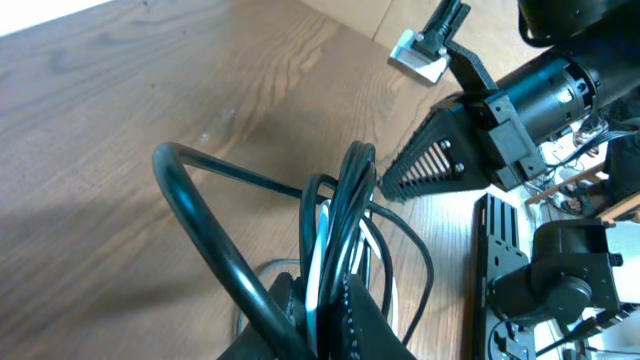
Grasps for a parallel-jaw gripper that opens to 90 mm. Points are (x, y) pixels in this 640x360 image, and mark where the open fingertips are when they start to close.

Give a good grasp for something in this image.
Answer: [[406, 260], [439, 266]]

